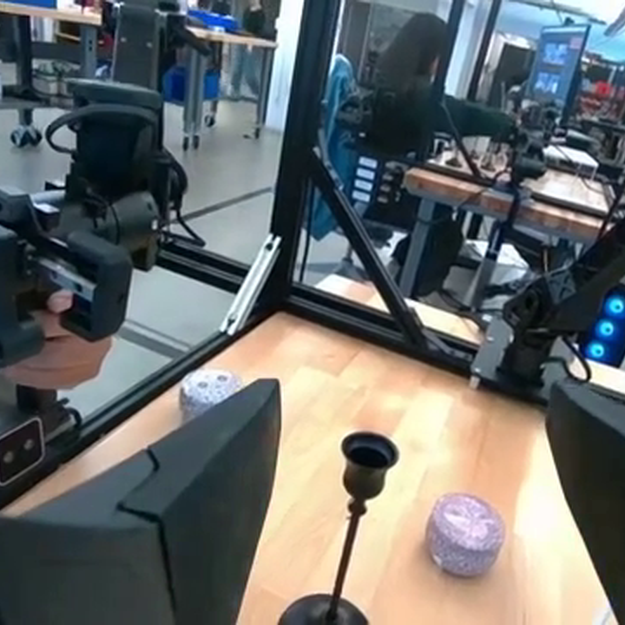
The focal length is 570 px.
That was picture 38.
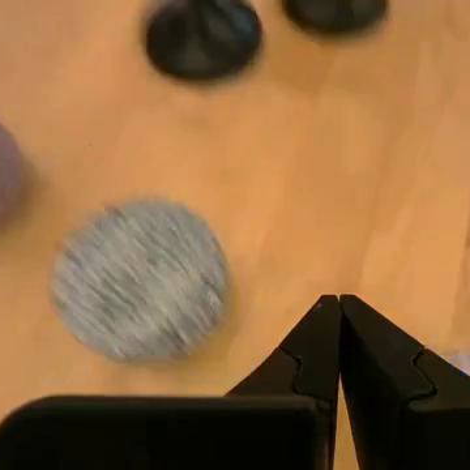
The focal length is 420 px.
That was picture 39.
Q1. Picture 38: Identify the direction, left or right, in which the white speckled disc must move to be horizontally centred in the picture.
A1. Left

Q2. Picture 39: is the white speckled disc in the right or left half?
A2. Left

